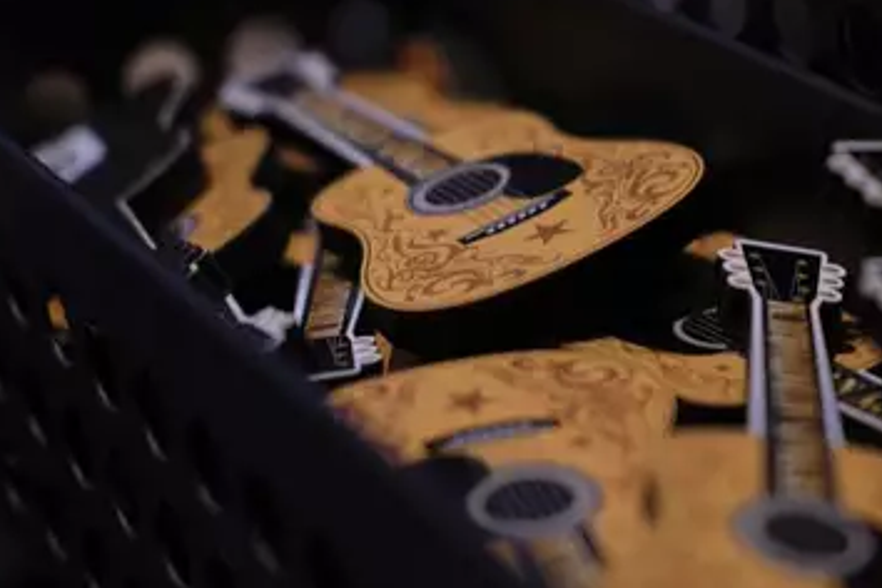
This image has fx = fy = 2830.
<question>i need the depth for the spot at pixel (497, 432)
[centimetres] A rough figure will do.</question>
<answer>21 centimetres or so.</answer>
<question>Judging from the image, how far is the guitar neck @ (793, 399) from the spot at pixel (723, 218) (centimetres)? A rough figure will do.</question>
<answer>My estimate is 3 centimetres.</answer>
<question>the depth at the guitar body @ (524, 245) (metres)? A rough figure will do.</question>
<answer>About 0.24 metres from the camera.</answer>
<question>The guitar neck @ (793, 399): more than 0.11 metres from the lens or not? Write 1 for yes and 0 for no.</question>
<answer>1</answer>
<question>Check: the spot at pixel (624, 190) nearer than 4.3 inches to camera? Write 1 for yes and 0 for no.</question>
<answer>0</answer>
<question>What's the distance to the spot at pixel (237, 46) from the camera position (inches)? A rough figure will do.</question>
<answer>The spot at pixel (237, 46) sits about 12 inches away.</answer>
